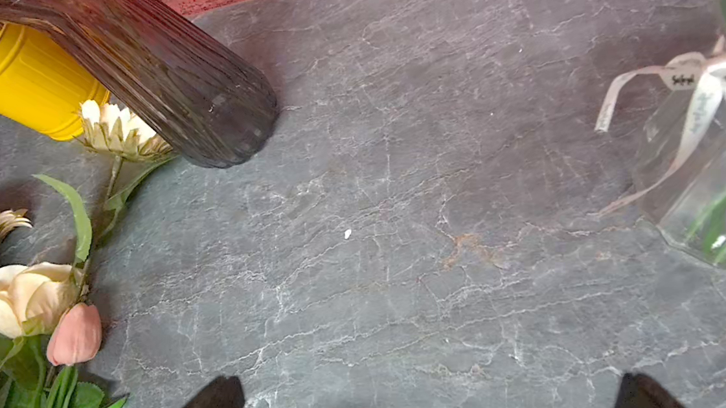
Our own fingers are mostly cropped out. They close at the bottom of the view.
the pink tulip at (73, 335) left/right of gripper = Left
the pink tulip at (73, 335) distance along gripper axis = 19 centimeters
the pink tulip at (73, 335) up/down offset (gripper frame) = 19 centimeters down
